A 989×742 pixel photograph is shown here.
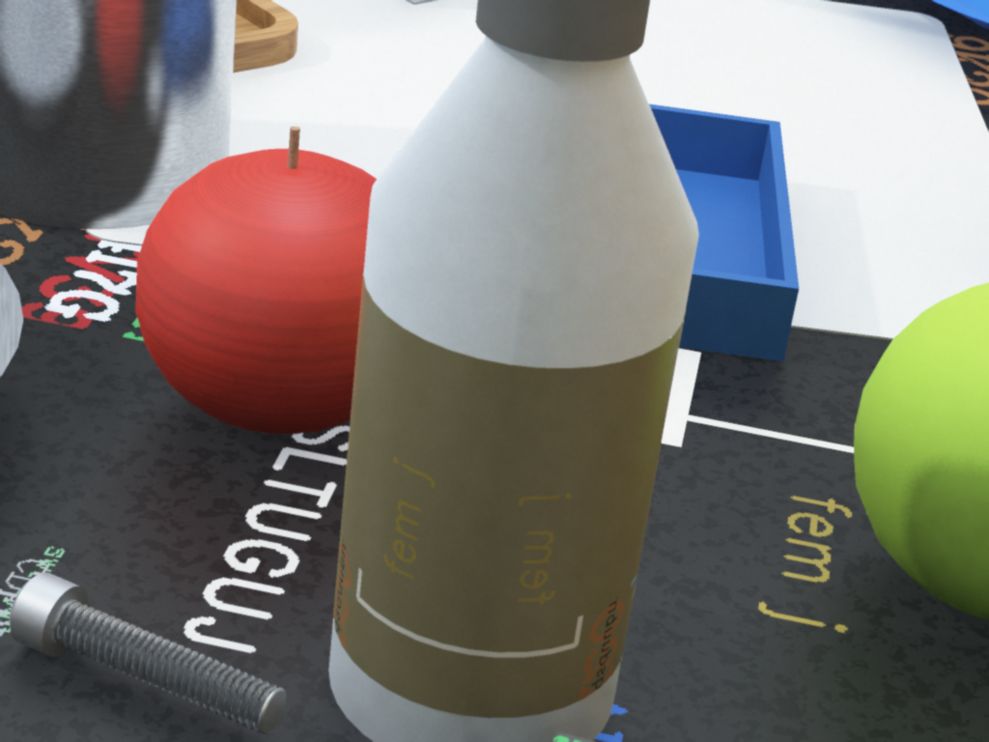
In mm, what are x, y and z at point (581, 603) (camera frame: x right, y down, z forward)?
(17, 45, 378)

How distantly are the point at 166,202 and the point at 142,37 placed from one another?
95mm

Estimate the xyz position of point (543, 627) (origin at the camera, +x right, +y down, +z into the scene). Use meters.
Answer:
(0.009, 0.049, 0.376)

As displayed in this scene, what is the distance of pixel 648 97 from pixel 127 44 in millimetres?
229

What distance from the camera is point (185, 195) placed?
18.48 inches

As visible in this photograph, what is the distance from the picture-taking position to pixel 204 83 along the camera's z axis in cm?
57.5

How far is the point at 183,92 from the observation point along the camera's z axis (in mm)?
569

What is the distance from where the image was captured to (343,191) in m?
0.467

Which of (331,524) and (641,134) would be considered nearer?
(641,134)

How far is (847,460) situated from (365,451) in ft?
0.598

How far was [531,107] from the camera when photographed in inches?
13.27

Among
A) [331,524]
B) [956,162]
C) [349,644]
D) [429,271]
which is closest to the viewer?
[429,271]

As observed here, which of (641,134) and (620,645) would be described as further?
(620,645)

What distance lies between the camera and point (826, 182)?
2.186 feet

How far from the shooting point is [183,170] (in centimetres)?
58.2

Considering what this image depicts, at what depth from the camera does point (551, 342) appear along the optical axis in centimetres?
34.3

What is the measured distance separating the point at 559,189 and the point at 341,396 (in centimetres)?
14.4
